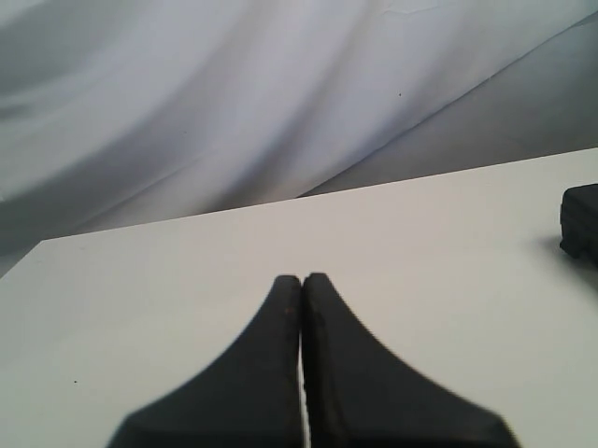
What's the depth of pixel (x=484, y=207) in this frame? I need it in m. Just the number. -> 0.575
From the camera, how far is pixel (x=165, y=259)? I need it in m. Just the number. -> 0.626
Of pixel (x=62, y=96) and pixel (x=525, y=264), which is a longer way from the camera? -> pixel (x=62, y=96)
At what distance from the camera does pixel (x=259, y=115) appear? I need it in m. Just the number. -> 0.932
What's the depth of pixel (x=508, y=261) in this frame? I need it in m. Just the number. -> 0.465
